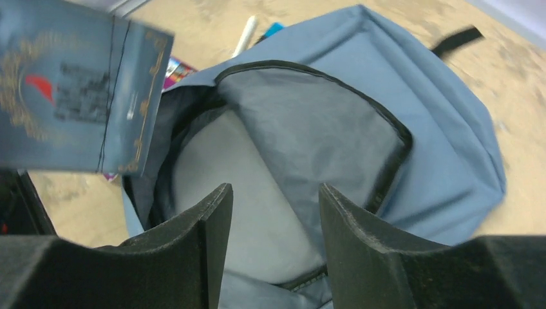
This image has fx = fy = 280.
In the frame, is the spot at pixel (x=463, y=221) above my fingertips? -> no
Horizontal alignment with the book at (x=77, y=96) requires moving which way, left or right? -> left
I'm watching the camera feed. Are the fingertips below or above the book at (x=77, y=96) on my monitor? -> below
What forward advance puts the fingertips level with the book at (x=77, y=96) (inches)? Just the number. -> 4.0
